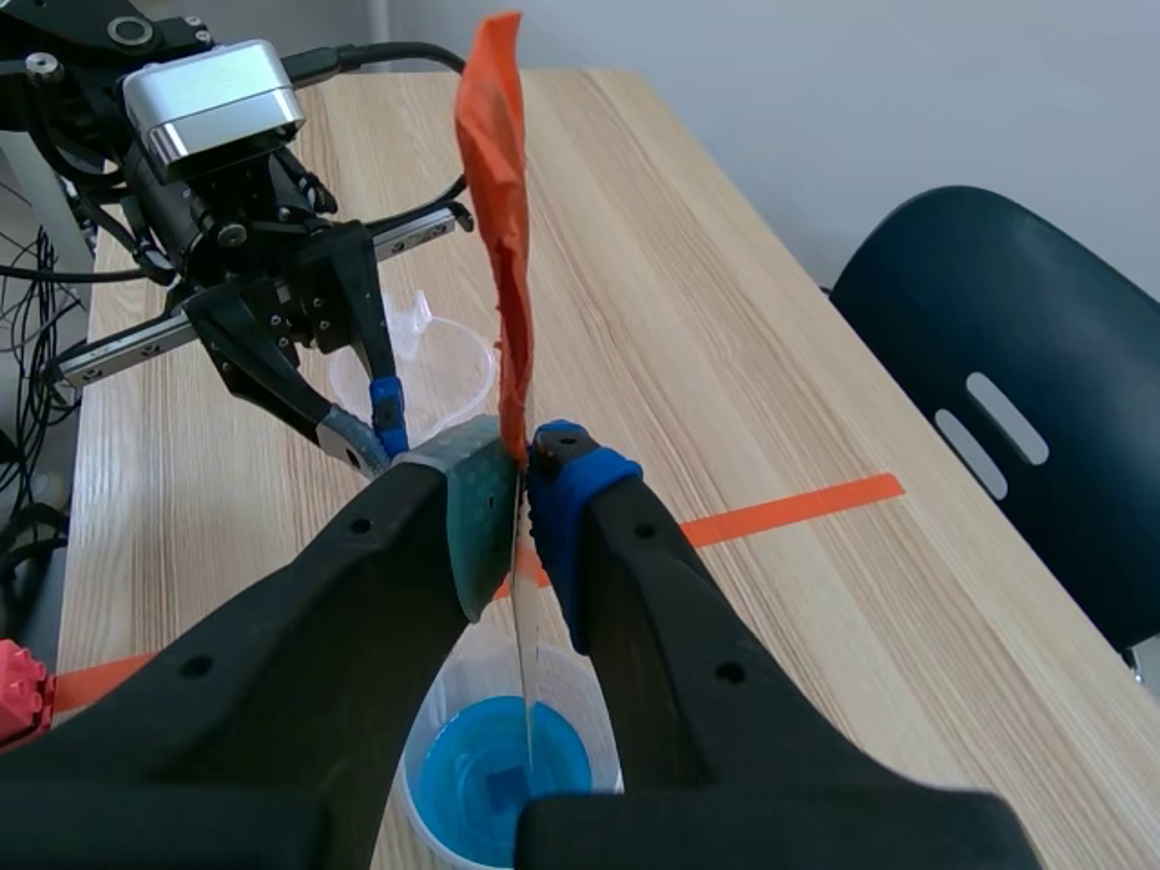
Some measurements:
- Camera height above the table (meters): 0.397
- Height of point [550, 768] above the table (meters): 0.025
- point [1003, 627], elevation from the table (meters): 0.000
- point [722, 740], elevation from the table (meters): 0.337
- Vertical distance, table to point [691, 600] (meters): 0.328
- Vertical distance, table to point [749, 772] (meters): 0.339
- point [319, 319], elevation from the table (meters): 0.196
